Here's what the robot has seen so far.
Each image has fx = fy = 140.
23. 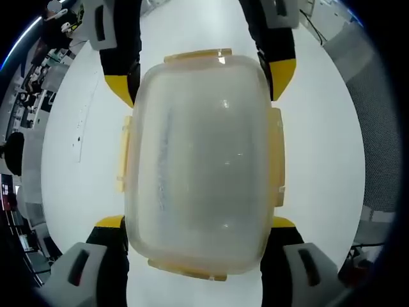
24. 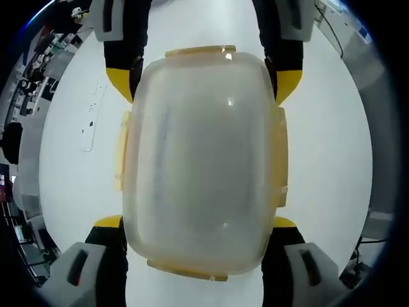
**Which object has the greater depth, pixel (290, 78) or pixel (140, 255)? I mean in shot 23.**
Pixel (140, 255)

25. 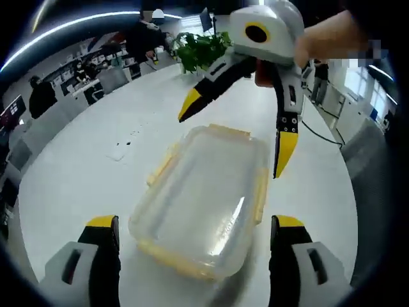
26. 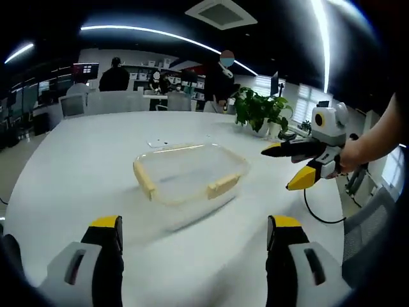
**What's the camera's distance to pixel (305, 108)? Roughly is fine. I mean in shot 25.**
43 cm

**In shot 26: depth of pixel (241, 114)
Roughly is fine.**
76 cm

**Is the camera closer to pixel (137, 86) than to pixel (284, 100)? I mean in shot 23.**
Yes

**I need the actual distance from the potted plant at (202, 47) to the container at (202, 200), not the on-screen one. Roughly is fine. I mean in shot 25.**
61 cm

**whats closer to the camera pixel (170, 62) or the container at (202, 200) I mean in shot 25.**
The container at (202, 200)

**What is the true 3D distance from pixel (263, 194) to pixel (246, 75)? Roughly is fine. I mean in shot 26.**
613 cm

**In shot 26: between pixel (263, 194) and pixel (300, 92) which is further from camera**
Pixel (300, 92)

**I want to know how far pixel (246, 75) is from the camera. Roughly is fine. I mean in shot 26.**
492 cm

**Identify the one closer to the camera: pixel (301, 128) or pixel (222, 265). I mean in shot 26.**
Pixel (222, 265)

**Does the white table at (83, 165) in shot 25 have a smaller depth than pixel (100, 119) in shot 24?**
No

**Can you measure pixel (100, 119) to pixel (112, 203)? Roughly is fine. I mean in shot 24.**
15 cm

